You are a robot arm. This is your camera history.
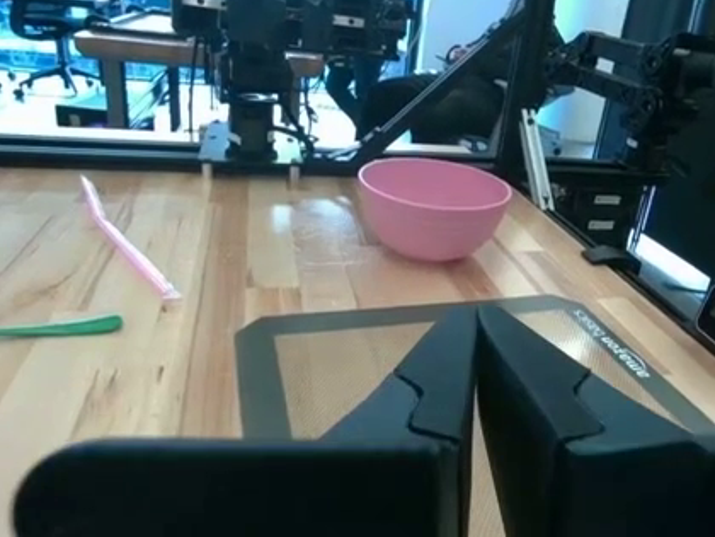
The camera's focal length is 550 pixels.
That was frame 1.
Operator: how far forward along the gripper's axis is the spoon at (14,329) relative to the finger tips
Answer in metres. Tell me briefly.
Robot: Around 0.234 metres to go.
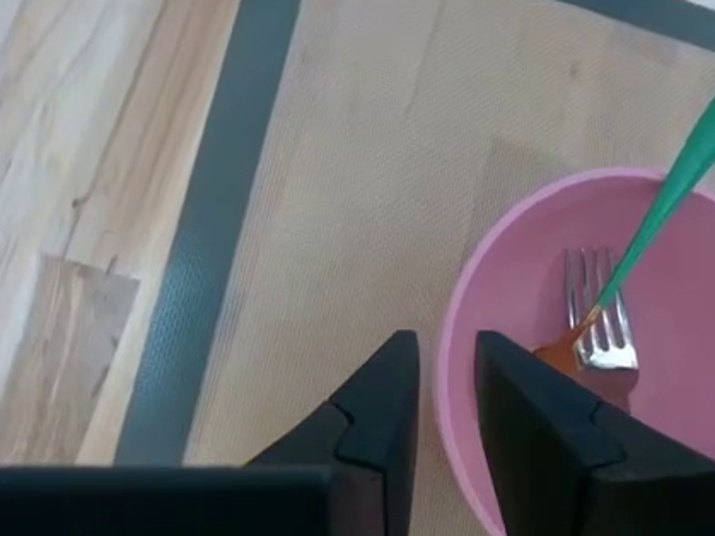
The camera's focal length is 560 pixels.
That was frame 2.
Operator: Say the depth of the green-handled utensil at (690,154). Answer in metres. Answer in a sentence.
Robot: The green-handled utensil at (690,154) sits about 0.199 metres away.
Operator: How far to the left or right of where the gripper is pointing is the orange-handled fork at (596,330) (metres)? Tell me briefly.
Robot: For the orange-handled fork at (596,330): 0.075 metres right.
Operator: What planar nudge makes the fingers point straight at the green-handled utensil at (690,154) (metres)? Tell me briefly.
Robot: 0.095 metres right and 0.024 metres up in the gripper frame.
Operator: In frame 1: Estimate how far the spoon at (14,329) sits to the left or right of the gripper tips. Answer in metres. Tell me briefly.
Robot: Approximately 0.295 metres left.
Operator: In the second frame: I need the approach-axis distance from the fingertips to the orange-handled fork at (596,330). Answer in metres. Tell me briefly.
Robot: Approx. 0.121 metres.
